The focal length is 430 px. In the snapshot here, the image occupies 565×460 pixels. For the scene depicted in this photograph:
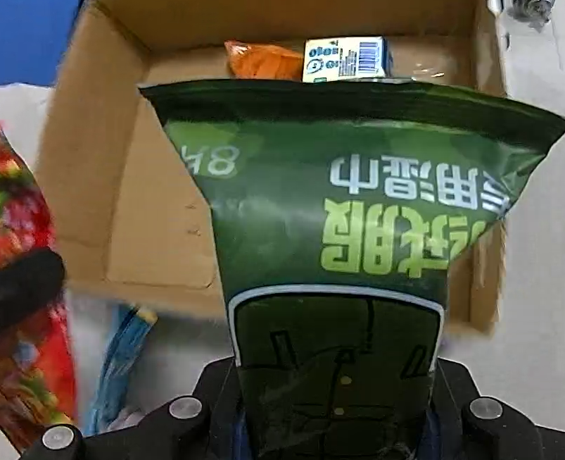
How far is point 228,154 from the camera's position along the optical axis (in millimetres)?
73

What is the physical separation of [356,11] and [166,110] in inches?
11.63

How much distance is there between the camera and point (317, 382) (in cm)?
7.6

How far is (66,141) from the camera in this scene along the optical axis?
329mm

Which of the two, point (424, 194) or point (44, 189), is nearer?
point (424, 194)

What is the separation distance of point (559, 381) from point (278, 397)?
0.28 metres

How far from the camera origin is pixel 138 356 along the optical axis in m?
0.36

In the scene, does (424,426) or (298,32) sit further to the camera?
(298,32)

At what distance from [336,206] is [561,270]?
279 mm

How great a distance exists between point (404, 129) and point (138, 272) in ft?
1.11

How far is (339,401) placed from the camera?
0.08 metres

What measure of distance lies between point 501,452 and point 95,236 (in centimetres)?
37.2

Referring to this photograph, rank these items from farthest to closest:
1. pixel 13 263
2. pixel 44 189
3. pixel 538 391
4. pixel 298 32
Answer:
1. pixel 298 32
2. pixel 44 189
3. pixel 538 391
4. pixel 13 263

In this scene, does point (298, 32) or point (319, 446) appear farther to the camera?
point (298, 32)

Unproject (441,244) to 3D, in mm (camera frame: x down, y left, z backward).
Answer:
(2, -26, -67)

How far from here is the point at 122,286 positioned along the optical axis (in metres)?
0.34

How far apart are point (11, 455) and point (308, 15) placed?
1.855 feet

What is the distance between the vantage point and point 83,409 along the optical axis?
14.41 inches

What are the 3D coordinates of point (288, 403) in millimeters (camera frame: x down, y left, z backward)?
(34, -1, -79)

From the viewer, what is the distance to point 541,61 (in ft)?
3.19

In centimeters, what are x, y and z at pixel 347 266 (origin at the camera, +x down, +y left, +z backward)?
(0.6, -1.0, -6.8)

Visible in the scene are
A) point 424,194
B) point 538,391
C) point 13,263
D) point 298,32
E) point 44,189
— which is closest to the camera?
point 424,194

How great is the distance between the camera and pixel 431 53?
1.057 ft
